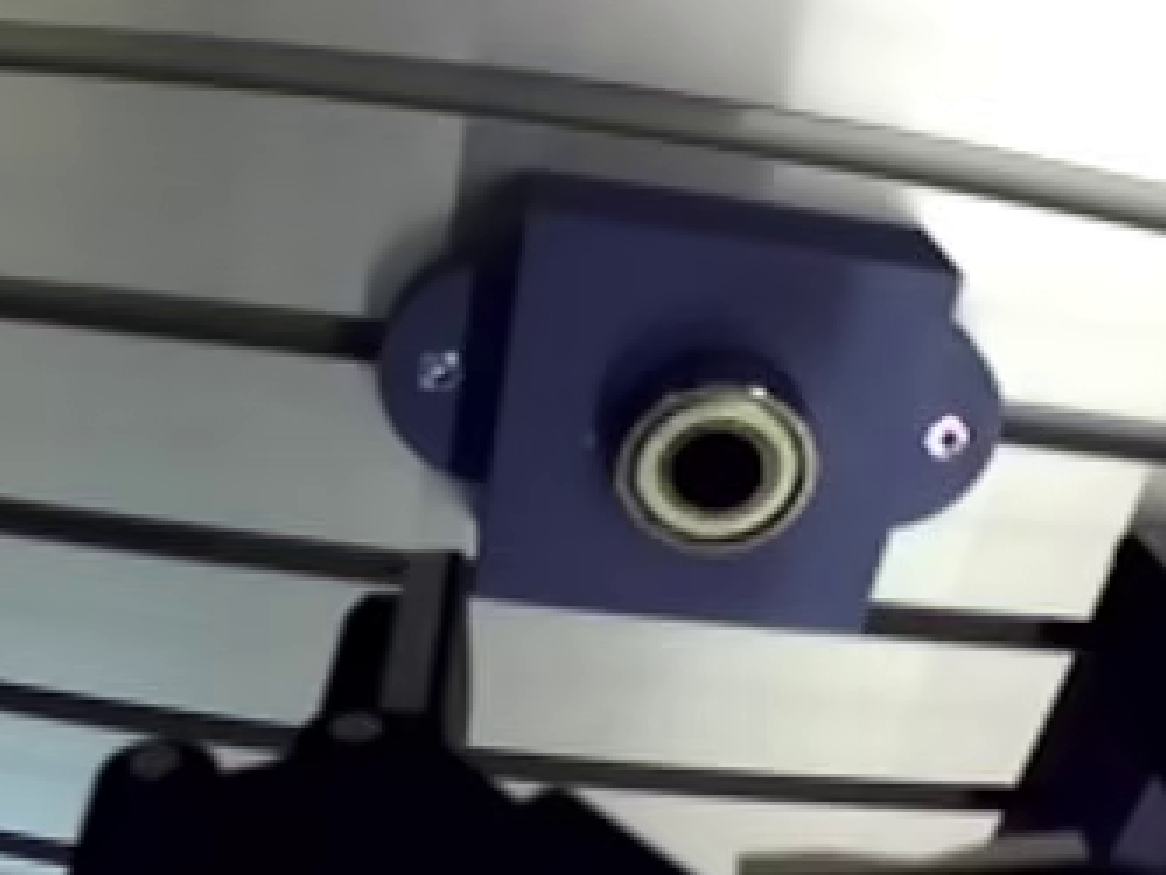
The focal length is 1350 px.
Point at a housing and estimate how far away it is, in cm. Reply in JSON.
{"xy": [586, 351], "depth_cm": 22.6}
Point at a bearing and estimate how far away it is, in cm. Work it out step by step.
Pixel: (642, 467)
Edges: (621, 467), (810, 467)
Apparent size = 810 - 621 = 189 px
True size ≈ 3.2 cm
Distance = focal length * true size / apparent size = 1350 * 3.2 / 189 = 22.9 cm
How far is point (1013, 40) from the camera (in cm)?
22.5
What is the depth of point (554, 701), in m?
0.291
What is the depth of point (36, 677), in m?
0.286
